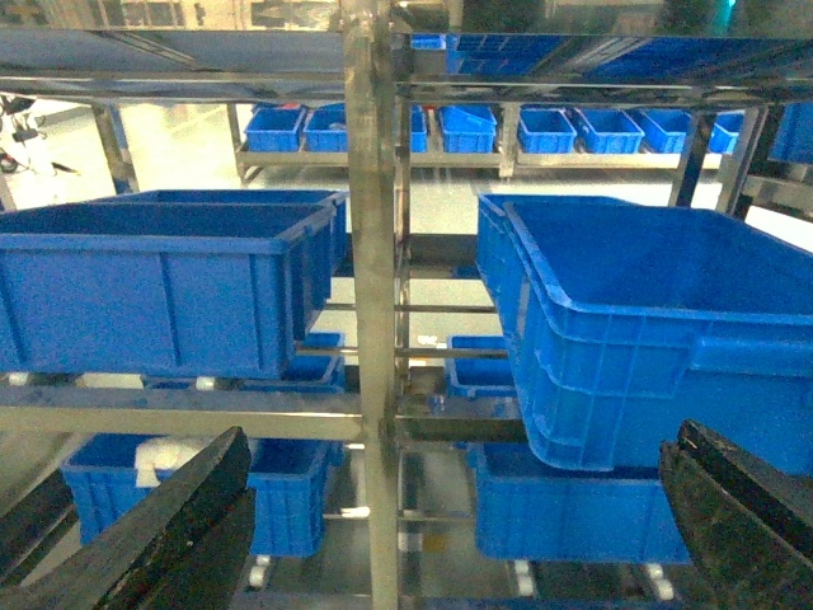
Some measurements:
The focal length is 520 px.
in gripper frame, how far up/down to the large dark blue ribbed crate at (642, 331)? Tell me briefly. Go 14.5 cm down.
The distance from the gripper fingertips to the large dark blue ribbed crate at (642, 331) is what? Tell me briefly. Approximately 34.7 cm.
